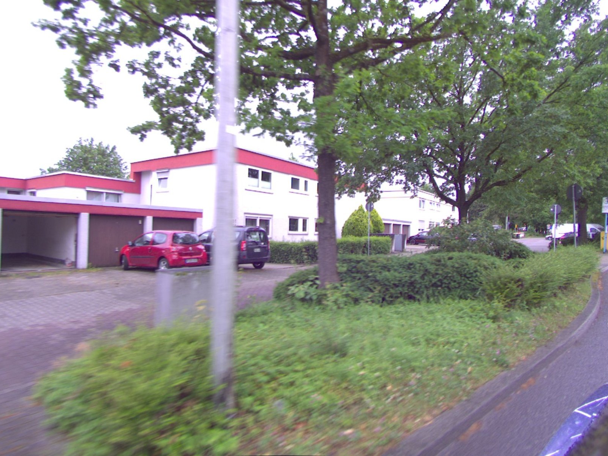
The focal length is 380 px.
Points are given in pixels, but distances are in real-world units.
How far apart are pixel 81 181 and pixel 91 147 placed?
29.0m

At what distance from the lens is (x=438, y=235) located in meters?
9.79

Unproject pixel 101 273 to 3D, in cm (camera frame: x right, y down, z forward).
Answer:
(-667, 146, 1212)

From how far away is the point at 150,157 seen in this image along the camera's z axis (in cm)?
2419

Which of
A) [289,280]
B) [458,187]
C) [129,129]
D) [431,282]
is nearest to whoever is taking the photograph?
[431,282]

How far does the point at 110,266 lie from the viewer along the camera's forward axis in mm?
14285

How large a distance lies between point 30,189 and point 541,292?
29.1 metres

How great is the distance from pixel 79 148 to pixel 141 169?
1112 inches

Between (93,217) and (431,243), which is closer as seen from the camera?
(431,243)

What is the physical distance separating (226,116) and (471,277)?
17.0 feet

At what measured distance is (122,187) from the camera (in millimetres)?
24953

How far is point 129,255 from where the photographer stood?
43.7ft

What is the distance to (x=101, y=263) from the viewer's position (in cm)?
1431

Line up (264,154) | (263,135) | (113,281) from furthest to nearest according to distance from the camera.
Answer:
(264,154)
(113,281)
(263,135)

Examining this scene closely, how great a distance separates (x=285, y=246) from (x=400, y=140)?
11490 mm

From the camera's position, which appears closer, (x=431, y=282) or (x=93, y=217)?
(x=431, y=282)

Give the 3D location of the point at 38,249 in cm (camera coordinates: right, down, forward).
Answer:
(-1173, 89, 1605)

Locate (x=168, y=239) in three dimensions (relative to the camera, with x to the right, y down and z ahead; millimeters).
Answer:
(-4482, 385, 12304)

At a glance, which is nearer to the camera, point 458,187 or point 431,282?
point 431,282

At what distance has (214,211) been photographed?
20846 mm

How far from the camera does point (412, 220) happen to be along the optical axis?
44904 millimetres

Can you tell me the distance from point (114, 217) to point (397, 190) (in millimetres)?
36630

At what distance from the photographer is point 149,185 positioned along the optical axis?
25456 mm
